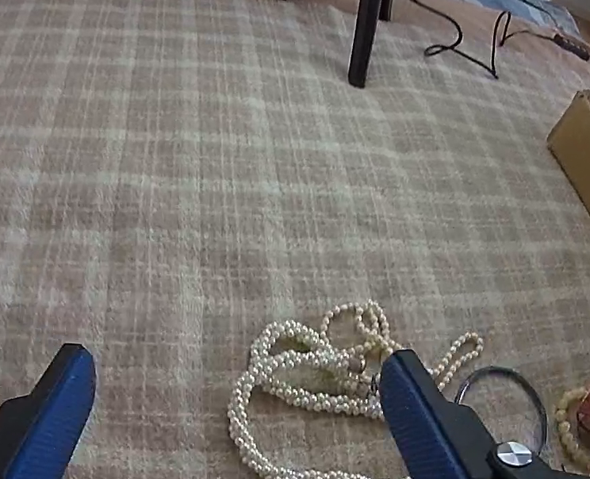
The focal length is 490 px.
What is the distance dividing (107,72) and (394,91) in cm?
22.9

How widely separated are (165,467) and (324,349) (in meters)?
0.096

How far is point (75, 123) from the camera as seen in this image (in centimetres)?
28.8

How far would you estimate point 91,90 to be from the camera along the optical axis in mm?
310

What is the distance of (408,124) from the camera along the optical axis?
1.203 ft

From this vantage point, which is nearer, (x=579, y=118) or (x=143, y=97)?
(x=143, y=97)

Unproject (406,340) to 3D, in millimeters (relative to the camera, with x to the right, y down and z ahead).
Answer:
(61, 55, 259)

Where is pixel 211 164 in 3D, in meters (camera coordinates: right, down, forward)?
(-0.051, -0.046, 0.295)

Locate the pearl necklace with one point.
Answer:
(295, 402)

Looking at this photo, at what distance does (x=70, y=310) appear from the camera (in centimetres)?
21.9

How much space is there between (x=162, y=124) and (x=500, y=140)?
28.1 cm

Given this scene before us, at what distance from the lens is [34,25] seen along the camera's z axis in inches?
13.18

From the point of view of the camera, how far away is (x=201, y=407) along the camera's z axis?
21.1 centimetres

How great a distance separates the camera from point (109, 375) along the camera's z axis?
0.208m

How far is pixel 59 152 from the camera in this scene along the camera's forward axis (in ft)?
0.889

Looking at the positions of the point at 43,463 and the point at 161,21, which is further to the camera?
the point at 161,21

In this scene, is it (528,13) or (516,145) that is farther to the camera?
(528,13)

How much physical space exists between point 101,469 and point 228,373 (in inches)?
2.95
